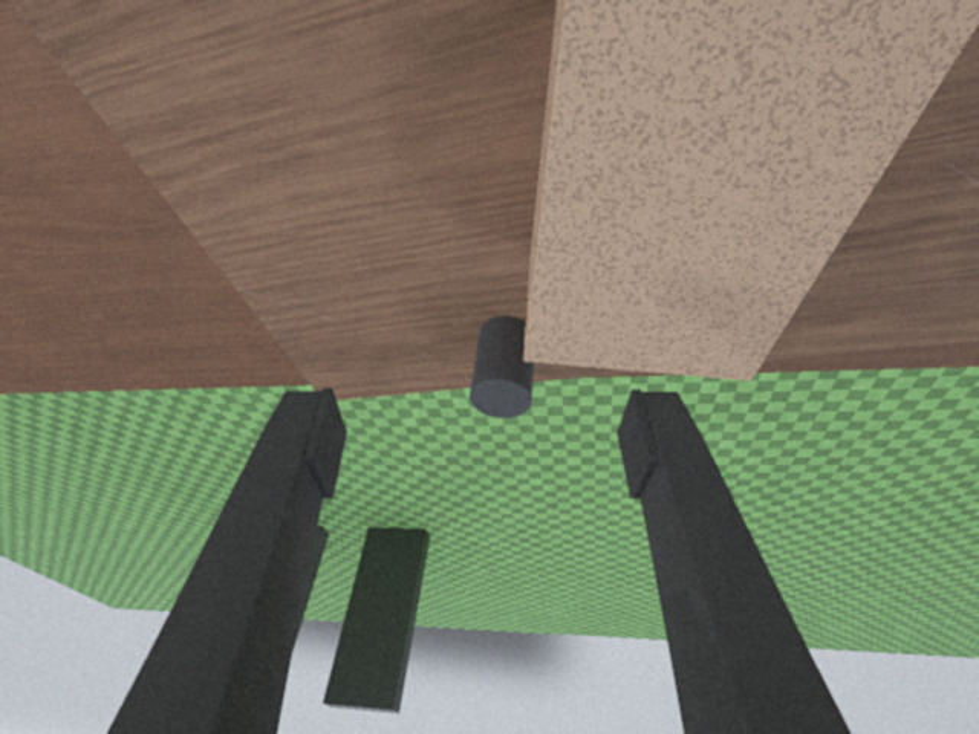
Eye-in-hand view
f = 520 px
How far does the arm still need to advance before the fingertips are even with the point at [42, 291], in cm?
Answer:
approx. 20.8 cm
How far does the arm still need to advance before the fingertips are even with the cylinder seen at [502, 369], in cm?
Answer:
approx. 13.0 cm
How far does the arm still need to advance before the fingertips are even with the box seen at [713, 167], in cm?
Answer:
approx. 8.3 cm
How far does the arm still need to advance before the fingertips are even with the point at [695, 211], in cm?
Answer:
approx. 8.3 cm
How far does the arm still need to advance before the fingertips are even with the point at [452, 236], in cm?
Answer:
approx. 17.9 cm
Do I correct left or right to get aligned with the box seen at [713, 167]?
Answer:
right
